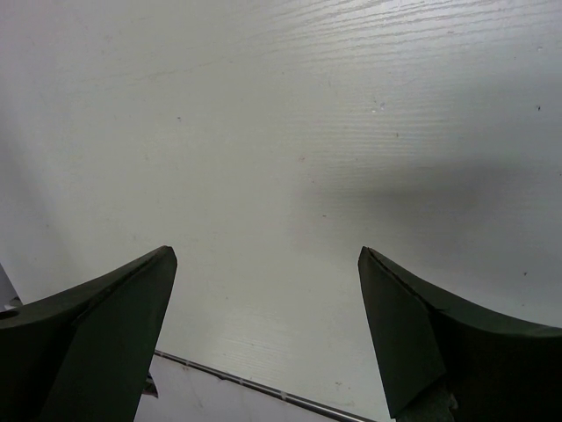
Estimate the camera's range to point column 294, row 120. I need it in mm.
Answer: 272 millimeters
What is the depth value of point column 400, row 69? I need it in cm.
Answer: 22.3 centimeters
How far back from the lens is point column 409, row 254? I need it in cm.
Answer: 27.5 centimeters
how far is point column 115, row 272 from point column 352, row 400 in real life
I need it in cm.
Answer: 35.3 centimeters
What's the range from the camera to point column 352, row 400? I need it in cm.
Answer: 37.9 centimeters
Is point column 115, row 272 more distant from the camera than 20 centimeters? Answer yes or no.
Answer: no
